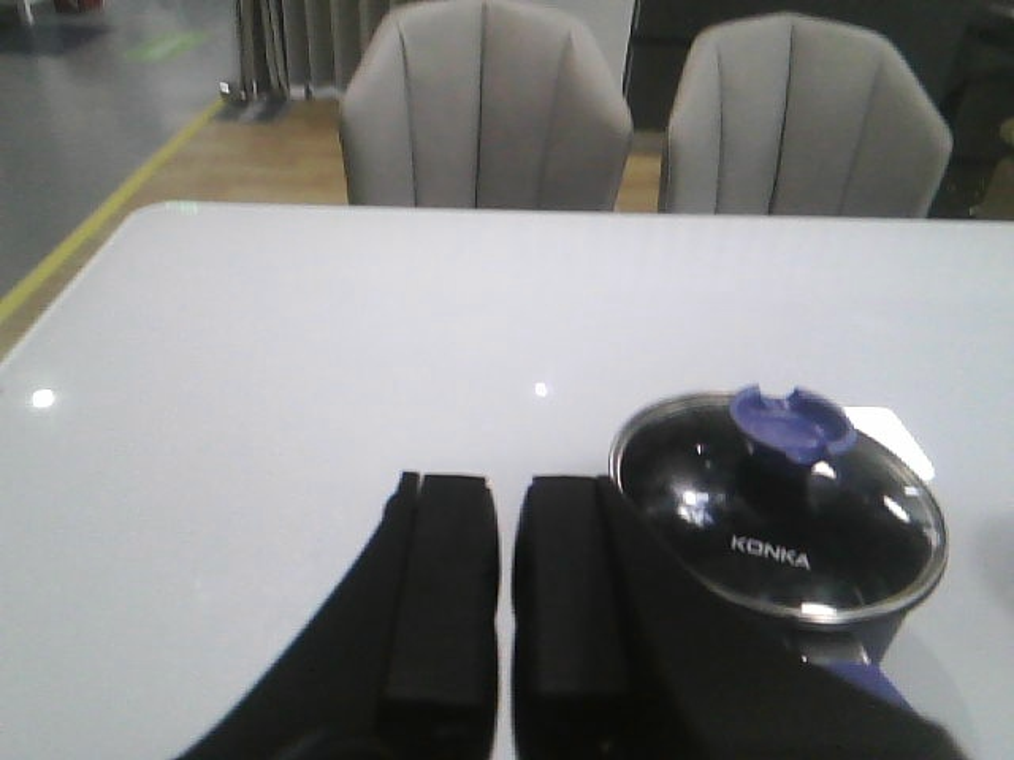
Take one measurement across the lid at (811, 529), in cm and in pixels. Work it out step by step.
Real size: about 16.8 cm
Edges: (663, 403), (904, 608)
Size in pixels = sqrt((904 - 663)^2 + (608 - 403)^2) = 316 px
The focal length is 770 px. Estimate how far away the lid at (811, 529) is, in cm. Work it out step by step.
Distance from the camera = focal length * real size / size in pixels = 770 * 16.8 / 316 = 40.9 cm
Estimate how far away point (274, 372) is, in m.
0.629
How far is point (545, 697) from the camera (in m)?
0.079
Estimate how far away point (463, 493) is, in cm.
11.0
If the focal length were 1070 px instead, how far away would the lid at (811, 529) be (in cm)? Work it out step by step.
Distance from the camera = focal length * real size / size in pixels = 1070 * 16.8 / 316 = 56.9 cm
